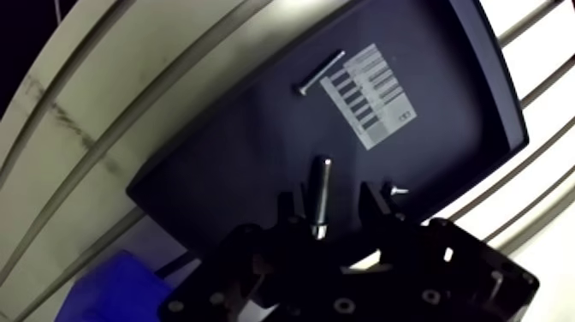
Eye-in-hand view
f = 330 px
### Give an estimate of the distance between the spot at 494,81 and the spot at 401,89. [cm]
5.4

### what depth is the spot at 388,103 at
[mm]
171

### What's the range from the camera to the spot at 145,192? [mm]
174

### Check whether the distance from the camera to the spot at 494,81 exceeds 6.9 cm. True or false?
true

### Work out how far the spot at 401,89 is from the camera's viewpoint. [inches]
6.6

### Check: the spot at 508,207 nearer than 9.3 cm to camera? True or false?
false

